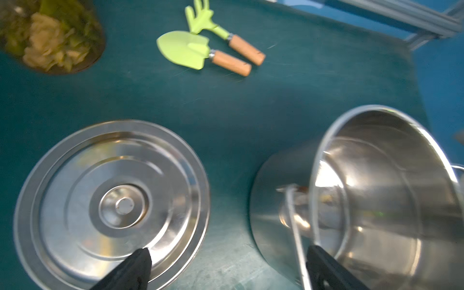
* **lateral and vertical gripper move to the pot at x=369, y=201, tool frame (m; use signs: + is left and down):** [-0.27, 0.14]
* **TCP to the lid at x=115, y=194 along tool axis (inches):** 5
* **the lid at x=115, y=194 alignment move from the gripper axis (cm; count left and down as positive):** [17, 8]
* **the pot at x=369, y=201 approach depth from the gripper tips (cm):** 18
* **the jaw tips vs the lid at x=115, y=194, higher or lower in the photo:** lower
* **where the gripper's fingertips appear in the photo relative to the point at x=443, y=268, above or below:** above
